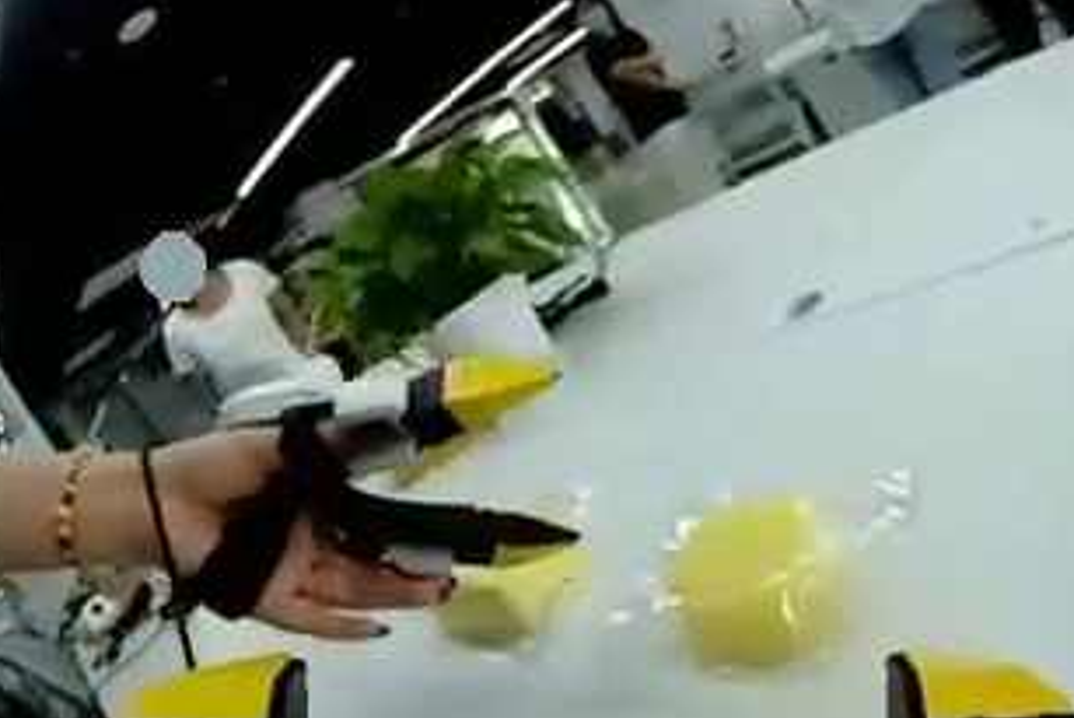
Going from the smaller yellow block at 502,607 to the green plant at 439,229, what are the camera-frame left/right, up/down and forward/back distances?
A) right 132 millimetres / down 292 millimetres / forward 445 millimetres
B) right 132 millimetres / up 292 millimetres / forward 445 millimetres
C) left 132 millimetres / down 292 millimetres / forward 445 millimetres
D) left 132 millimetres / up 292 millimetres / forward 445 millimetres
D
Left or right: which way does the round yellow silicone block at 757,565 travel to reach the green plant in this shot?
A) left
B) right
A
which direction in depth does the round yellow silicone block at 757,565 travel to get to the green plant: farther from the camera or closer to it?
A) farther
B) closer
A
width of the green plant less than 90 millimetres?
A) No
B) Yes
A
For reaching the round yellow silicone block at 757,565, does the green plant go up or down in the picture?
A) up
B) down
B
